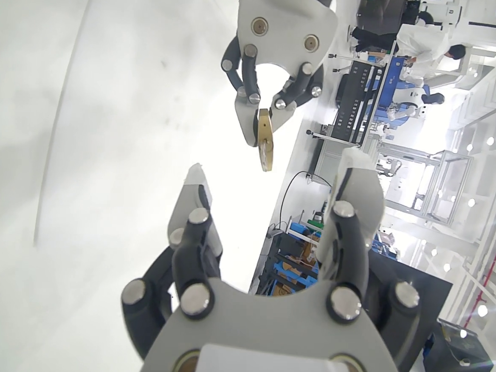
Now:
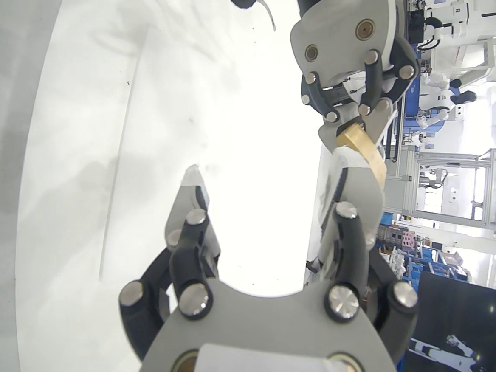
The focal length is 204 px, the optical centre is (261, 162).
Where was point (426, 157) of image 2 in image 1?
[387, 147]
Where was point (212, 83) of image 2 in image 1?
[198, 22]
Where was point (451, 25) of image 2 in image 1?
[441, 24]
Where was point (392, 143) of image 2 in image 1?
[360, 129]
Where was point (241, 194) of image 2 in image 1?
[214, 161]
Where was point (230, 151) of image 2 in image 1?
[208, 111]
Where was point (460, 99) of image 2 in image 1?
[429, 99]
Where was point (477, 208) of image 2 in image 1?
[418, 200]
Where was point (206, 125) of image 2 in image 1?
[183, 74]
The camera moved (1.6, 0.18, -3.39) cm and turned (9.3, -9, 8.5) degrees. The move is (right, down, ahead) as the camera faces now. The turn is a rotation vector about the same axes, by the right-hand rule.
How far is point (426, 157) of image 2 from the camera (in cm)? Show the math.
Same point in image 1: (387, 147)
Lens distortion: too large to triangulate
Depth by eye ≈ 269.6 cm
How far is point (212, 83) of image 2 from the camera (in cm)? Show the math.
Same point in image 1: (198, 22)
Lens distortion: small
Without the rotation = (198, 22) rotated by (-9.3, 9, -8.5) degrees = (220, 77)
Disparity in x = 220 - 212 = 8 px, too small to triangulate
Depth by eye ≈ 30.3 cm
